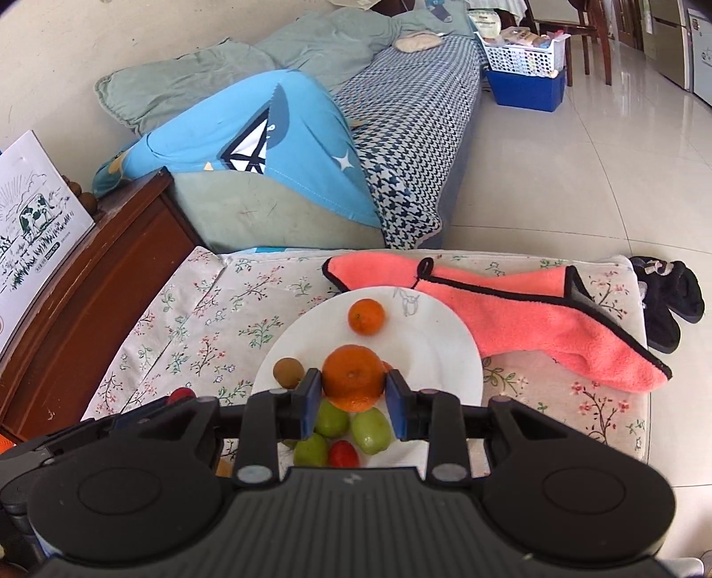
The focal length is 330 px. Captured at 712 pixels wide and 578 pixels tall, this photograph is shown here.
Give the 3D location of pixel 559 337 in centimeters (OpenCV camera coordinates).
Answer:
(15.8, 2.9, 21.5)

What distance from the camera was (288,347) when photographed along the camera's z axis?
0.318 meters

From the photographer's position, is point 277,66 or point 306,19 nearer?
point 277,66

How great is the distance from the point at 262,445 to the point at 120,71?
3.116 ft

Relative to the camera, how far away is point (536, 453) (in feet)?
0.189

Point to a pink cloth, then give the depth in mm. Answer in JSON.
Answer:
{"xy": [534, 320], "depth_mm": 213}

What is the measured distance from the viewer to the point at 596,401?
194 millimetres

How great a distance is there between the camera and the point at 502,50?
1074 mm

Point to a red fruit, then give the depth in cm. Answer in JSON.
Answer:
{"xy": [343, 455], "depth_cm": 21.7}

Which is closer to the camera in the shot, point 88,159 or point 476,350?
point 476,350

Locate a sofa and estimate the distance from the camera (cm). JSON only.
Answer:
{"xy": [401, 111], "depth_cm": 59.5}

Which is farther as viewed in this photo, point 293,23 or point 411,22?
point 411,22

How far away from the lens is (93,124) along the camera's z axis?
54.5 centimetres

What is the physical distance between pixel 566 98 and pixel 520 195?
42.02 inches

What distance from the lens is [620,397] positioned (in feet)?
0.613

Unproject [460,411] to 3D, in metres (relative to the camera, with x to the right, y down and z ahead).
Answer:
(0.029, 0.030, 0.082)

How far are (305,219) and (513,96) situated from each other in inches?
57.94

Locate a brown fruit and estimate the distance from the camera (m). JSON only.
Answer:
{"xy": [288, 372], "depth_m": 0.278}

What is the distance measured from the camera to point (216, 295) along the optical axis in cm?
45.9

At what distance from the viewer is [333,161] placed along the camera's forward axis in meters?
0.340

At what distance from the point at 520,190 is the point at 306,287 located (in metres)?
0.813

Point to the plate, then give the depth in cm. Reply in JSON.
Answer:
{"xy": [445, 338], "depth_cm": 25.9}
